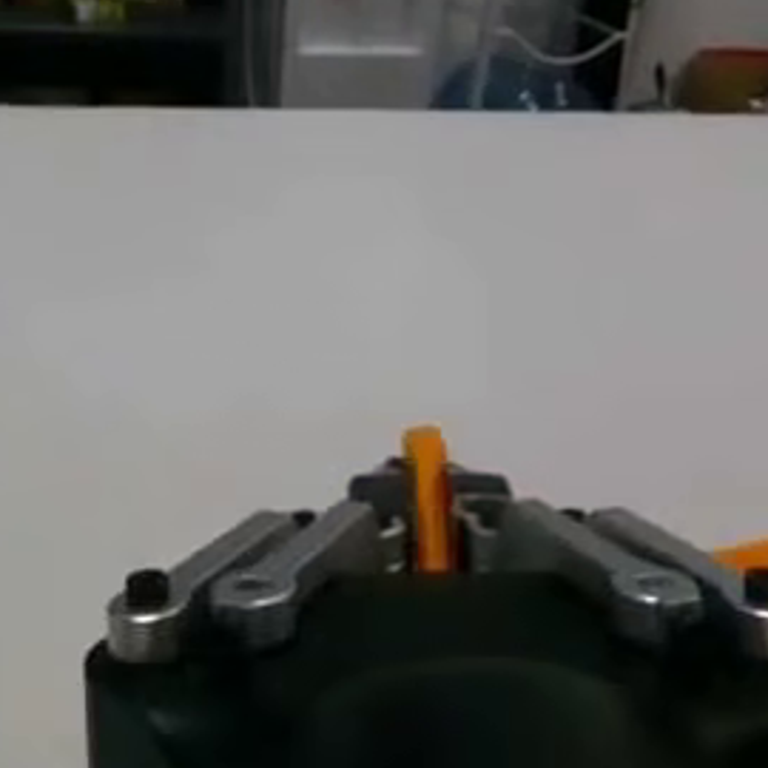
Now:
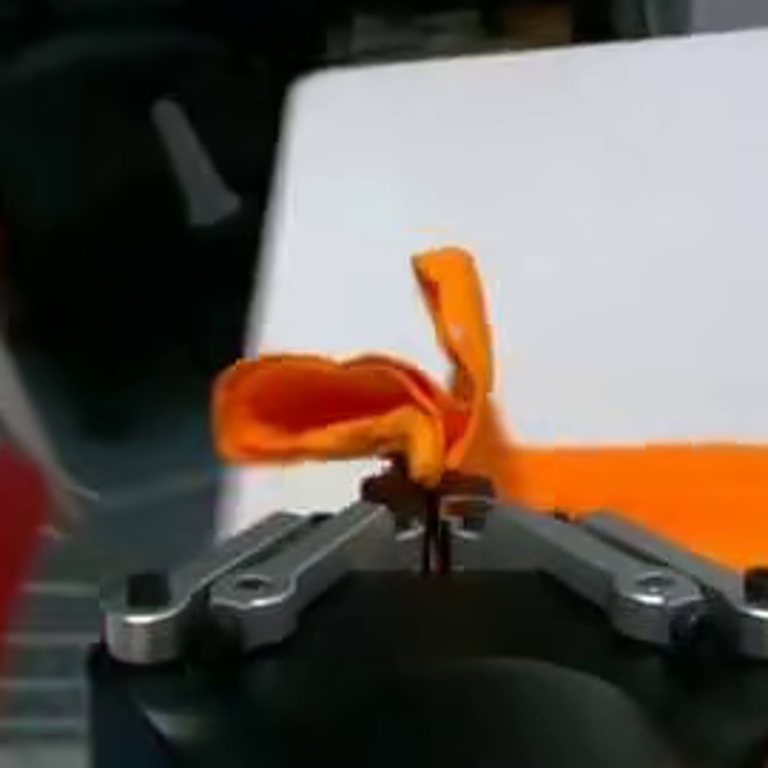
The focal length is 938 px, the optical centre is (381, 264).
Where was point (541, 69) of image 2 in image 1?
out of view
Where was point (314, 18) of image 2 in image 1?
out of view
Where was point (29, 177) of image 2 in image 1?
out of view
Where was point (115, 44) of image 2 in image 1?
out of view
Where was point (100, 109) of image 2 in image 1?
out of view
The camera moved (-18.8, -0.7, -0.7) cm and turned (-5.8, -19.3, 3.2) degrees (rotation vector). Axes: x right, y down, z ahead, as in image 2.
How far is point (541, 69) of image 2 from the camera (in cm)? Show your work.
Match in image 1: out of view, so can't triangulate
Depth by eye ≈ 60.2 cm
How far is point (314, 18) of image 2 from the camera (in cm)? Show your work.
Match in image 1: out of view, so can't triangulate
Depth by eye ≈ 130.6 cm
